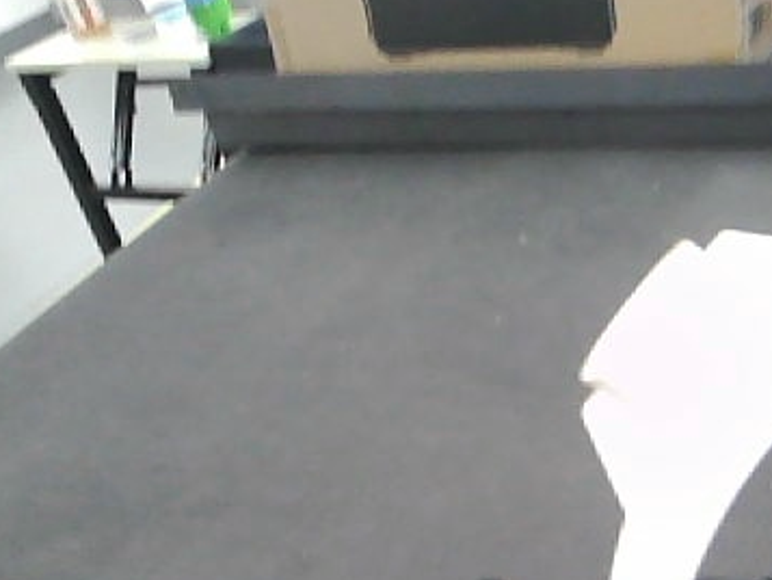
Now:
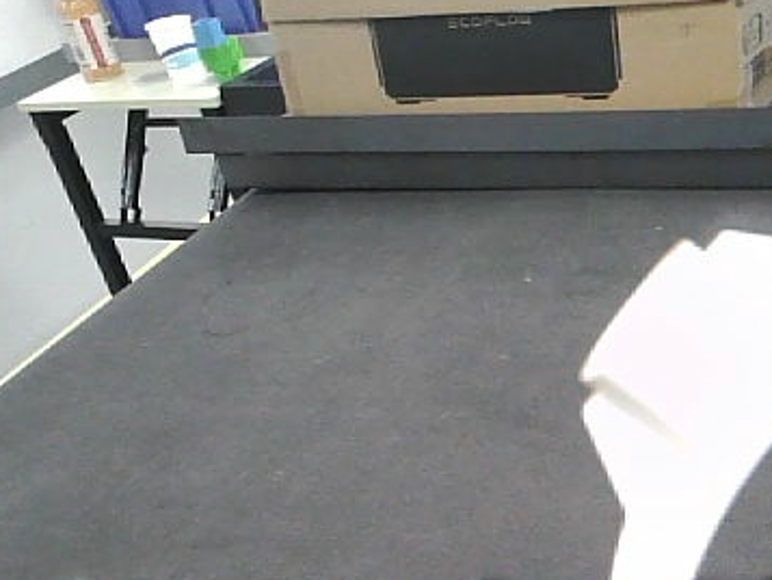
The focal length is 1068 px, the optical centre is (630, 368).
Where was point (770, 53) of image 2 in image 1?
[769, 5]
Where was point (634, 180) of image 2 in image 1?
[630, 138]
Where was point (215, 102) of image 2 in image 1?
[204, 63]
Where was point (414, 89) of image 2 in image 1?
[406, 45]
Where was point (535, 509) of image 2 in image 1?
[531, 473]
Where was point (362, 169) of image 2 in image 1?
[353, 129]
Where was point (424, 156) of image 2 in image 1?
[417, 115]
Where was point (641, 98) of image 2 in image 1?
[636, 52]
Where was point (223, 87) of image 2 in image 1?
[212, 47]
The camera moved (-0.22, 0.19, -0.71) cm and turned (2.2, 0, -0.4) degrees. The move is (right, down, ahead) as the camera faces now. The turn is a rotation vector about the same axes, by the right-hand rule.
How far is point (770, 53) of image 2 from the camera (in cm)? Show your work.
Same point in image 1: (769, 5)
Lens distortion: small
With the camera's turn undone = (769, 5) rotated by (-2.2, 0, 0.4) degrees = (770, 51)
Parallax in y = 51 - 53 = -2 px, too small to triangulate
Depth ≈ 101.9 cm
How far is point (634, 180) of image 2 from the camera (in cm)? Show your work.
Same point in image 1: (630, 138)
Lens distortion: small
With the camera's turn undone = (630, 138) rotated by (-2.2, 0, 0.4) degrees = (631, 181)
Parallax in x = 631 - 634 = -3 px, too small to triangulate
Depth ≈ 98.5 cm
